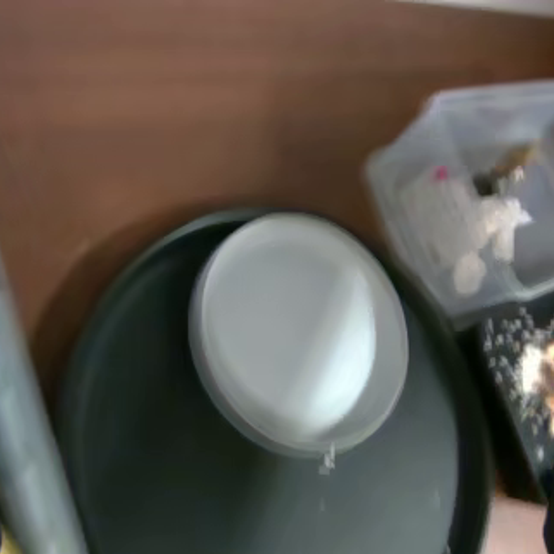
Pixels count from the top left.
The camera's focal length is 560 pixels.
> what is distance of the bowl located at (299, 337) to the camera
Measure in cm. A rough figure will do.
45
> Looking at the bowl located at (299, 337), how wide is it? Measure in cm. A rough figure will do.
19
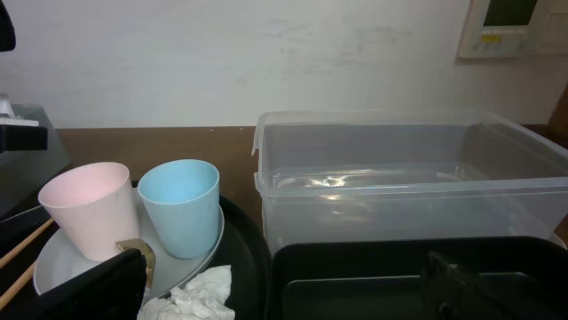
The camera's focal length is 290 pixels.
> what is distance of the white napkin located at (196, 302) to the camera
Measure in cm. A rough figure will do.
23
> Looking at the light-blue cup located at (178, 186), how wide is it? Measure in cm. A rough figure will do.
7
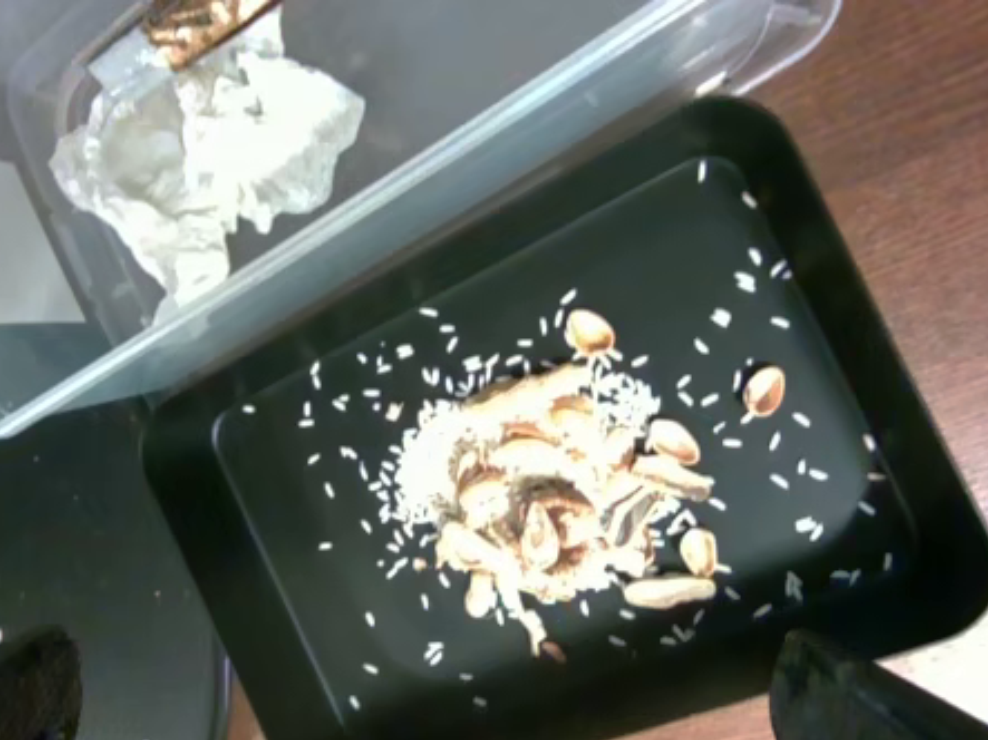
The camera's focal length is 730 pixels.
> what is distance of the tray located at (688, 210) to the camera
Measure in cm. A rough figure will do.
27
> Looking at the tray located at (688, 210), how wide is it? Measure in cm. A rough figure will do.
28
